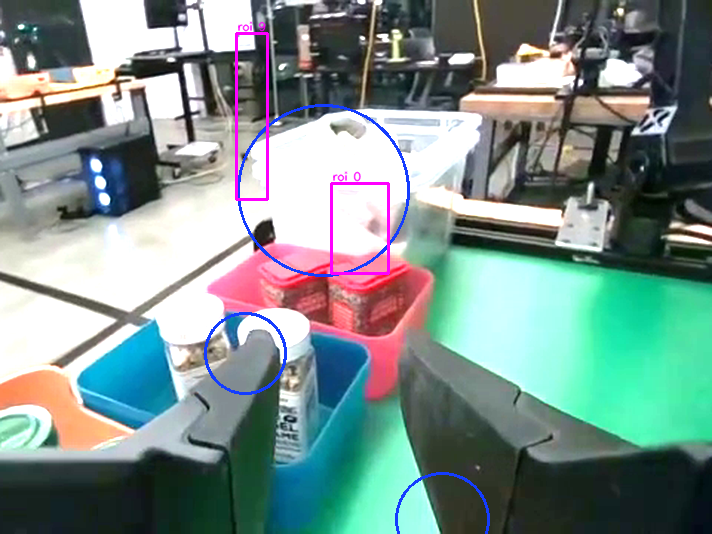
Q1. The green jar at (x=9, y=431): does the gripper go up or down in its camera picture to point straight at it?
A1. Down.

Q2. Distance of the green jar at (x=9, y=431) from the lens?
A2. About 23.7cm.

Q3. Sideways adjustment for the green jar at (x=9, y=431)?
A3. 15.1cm left.

